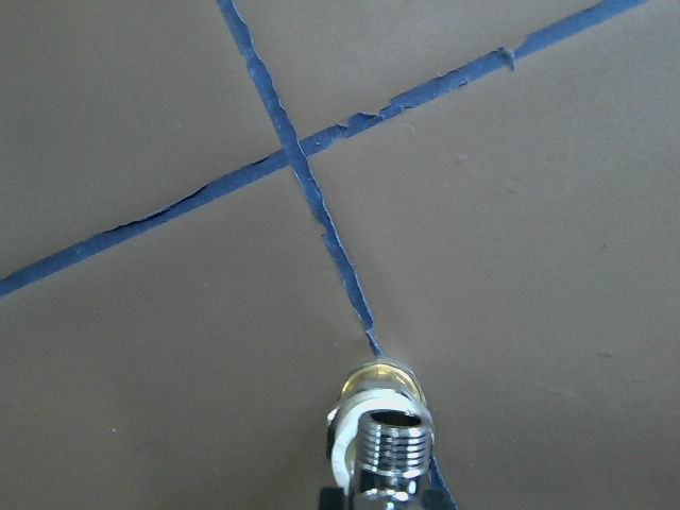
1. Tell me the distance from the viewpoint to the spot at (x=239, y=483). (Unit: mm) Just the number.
271
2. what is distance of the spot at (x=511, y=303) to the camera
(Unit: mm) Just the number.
261
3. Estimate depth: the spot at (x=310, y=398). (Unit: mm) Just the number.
268
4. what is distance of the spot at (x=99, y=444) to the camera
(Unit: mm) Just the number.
278
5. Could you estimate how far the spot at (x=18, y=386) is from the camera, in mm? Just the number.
283
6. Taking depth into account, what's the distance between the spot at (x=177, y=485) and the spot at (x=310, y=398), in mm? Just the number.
90
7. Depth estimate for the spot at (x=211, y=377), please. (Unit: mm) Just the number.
273
